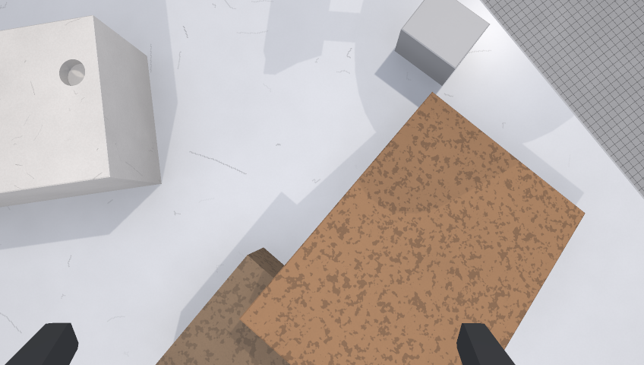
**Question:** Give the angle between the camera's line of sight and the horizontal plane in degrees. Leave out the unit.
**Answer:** 85

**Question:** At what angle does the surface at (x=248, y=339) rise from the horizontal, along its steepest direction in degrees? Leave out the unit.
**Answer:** 0

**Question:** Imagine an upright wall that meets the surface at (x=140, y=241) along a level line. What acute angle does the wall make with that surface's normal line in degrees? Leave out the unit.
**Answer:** 0

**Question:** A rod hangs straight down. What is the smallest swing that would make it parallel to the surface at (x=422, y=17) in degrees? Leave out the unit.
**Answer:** 90

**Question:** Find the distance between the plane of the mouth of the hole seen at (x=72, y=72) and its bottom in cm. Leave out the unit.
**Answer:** 0.7

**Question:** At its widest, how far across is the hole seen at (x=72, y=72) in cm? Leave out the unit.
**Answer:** 1.3

